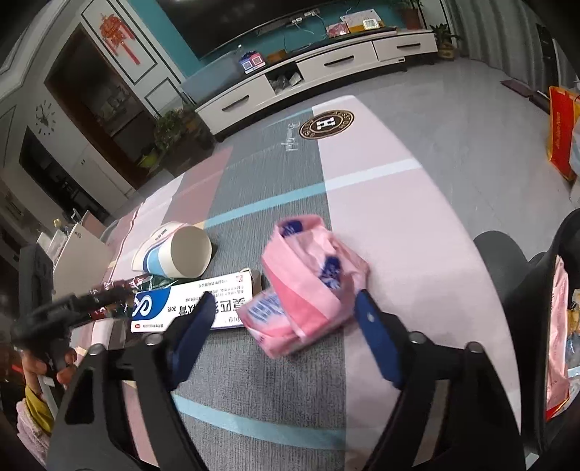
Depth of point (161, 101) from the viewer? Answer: 1.561 metres
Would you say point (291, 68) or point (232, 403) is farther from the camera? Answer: point (291, 68)
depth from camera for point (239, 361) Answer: 0.148 metres
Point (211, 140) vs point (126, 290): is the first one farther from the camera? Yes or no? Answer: yes
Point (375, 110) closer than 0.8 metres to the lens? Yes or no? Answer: no
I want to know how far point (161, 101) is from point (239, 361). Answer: 2.260 metres
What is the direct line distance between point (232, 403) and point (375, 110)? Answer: 1.340 metres
